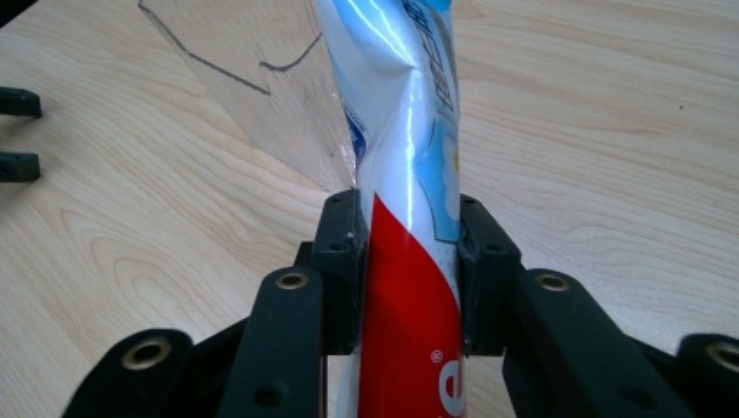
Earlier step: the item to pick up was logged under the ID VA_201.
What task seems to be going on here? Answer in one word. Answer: Grasping
The point at (94, 138) or the point at (534, 392): which one is nearer the camera? Answer: point at (534, 392)
Work out how far the point at (420, 384) is from the toothpaste tube near (410, 216). Answer in cm. Just the number. Answer: 3.2
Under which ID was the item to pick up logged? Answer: The item was logged under the ID VA_201.
At what distance from the camera does the point at (420, 384) appear (cm)? Just the number. Answer: 7.3
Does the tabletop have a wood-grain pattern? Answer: Yes, the tabletop has a wood-grain pattern.
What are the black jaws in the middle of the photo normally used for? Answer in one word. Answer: Gripping
